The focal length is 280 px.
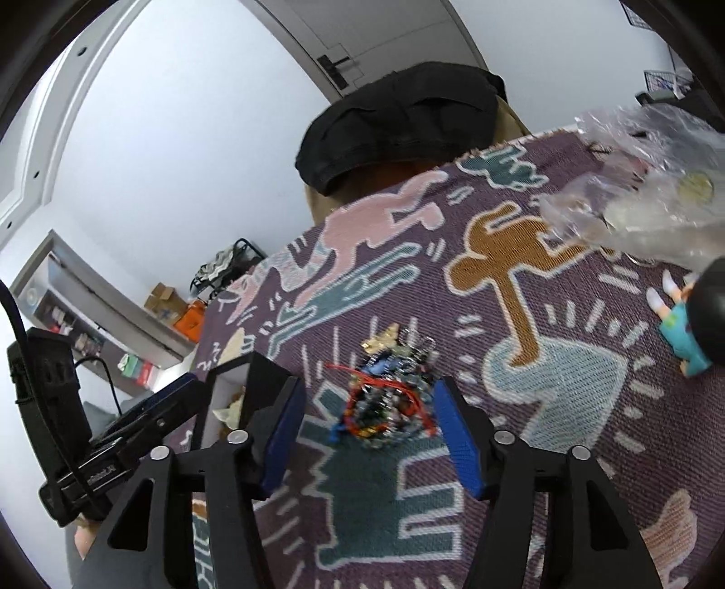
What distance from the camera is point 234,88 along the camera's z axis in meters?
1.036

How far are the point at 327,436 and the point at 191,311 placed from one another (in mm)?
2509

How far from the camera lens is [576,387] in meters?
0.146

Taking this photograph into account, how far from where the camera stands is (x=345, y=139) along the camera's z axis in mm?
498

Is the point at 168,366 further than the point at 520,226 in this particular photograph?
Yes

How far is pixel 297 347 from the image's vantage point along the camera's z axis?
33.2 cm

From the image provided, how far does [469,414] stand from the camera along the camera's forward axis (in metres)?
0.088

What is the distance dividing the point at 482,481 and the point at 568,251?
23.0 cm

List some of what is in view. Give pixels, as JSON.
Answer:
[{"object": "crumpled clear plastic bag", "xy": [653, 204]}]

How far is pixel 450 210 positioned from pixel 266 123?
1473 mm

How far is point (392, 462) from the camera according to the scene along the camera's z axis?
0.191m

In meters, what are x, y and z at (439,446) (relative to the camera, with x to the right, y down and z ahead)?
(0.052, 0.097, 0.181)

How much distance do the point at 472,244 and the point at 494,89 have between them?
42.4 centimetres

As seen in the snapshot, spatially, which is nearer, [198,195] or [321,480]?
[321,480]

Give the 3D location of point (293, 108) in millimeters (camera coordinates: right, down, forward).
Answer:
(-401, -1114, 1193)

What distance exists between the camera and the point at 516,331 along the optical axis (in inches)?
7.74

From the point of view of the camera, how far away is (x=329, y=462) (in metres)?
0.218

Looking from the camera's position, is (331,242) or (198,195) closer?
(331,242)
